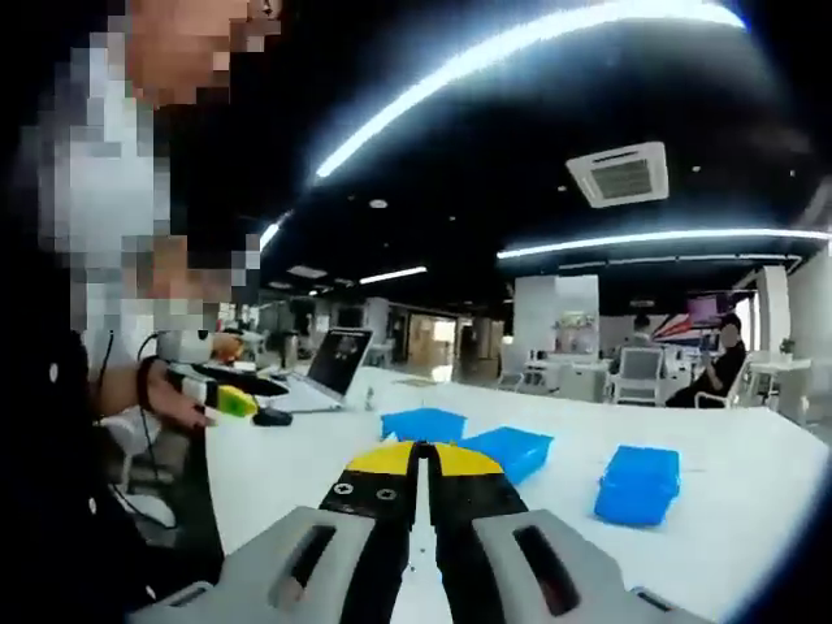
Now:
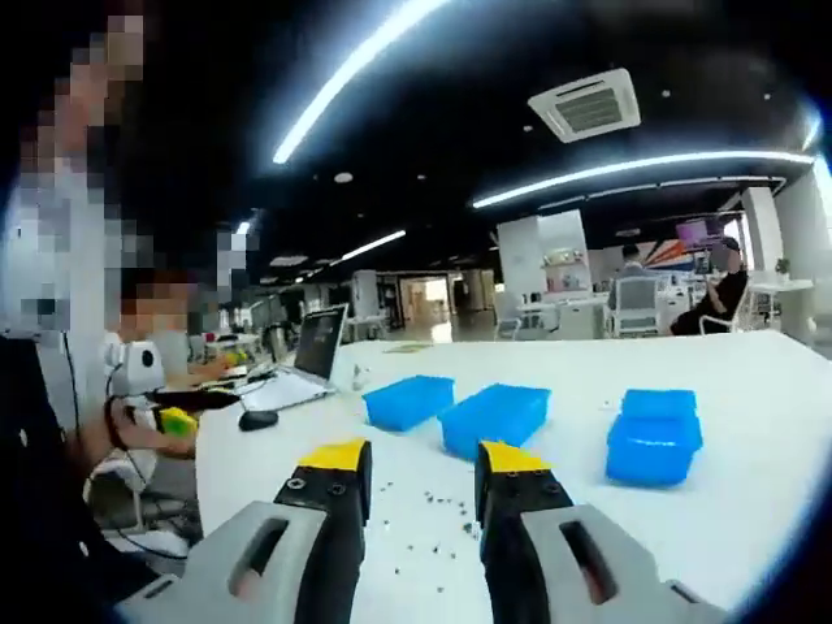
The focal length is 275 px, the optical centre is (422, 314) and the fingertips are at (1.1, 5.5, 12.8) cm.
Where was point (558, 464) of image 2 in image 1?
[552, 499]
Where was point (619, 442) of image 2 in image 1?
[608, 486]
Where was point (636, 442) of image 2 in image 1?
[622, 487]
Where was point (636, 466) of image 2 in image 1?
[620, 507]
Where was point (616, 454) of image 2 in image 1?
[605, 496]
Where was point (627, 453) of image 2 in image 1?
[614, 495]
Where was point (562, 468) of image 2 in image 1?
[555, 503]
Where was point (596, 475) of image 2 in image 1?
[584, 511]
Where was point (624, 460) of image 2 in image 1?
[611, 502]
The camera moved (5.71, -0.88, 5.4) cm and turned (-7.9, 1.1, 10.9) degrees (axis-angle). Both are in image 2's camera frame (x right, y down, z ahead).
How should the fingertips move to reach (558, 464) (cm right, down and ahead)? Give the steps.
Match in image 1: (552, 499)
Lens distortion: too large to triangulate
Depth by eye ~ 27.9 cm
Right of the camera ~ 17.1 cm
Down from the camera ~ 19.1 cm
From the fingertips = (right, down, depth) - fingertips = (17.1, 19.1, 27.9) - (1.1, 5.5, 12.8) = (16.0, 13.6, 15.1) cm
Would closing now pinch that exact spot? no
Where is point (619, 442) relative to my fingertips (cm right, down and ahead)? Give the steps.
Match in image 1: (608, 486)
Lens distortion: too large to triangulate
Depth by eye ~ 21.5 cm
Right of the camera ~ 21.1 cm
Down from the camera ~ 13.8 cm
From the fingertips = (right, down, depth) - fingertips = (21.1, 13.8, 21.5) - (1.1, 5.5, 12.8) = (20.0, 8.3, 8.7) cm
Would closing now pinch that exact spot? no
